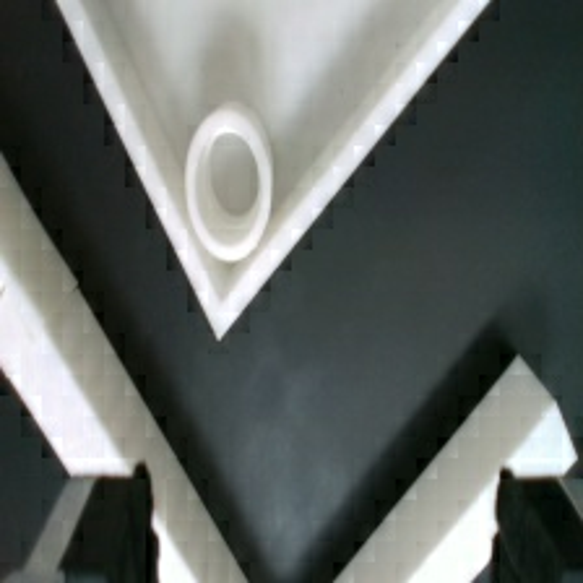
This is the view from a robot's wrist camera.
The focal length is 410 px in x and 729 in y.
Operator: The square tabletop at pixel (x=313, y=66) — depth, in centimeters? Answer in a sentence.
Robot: Seen from the camera, the square tabletop at pixel (x=313, y=66) lies at a depth of 17.6 centimeters.
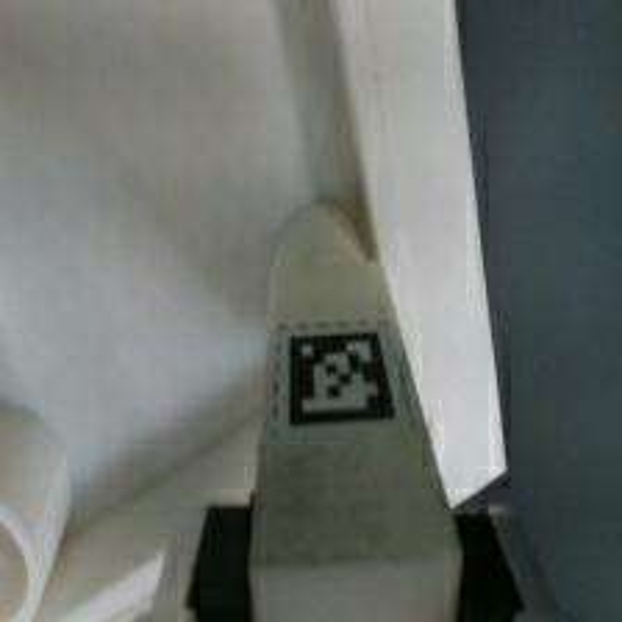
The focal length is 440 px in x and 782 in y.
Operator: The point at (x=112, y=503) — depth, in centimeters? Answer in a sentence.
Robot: Seen from the camera, the point at (x=112, y=503) lies at a depth of 16.6 centimeters.
